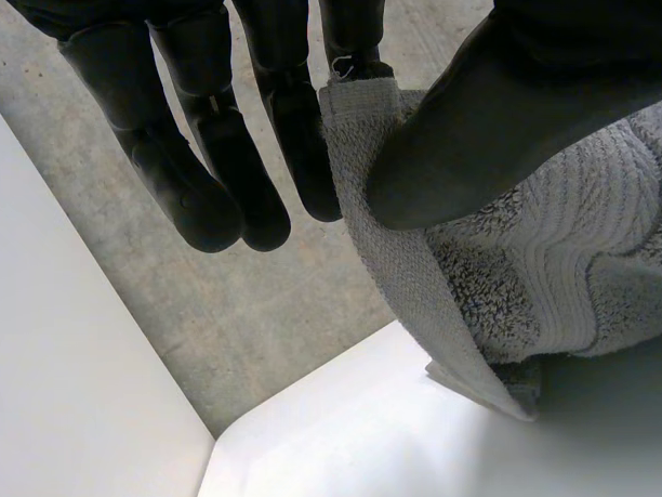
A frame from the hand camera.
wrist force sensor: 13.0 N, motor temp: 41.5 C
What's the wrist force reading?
13.0 N
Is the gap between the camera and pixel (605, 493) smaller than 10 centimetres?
No
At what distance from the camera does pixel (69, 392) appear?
38.7 centimetres
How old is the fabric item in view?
I can't tell its age from a photo.
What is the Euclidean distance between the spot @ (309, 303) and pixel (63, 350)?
31.2 centimetres
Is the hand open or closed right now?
It's partly closed, with the thumb pinching against a finger while the other fingers stay extended.
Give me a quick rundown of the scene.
A black robotic hand is holding the edge of a grey towel with ribbed bands. White smooth surfaces are at the left and bottom, and a mottled grey concrete-like surface shows behind the fingers.
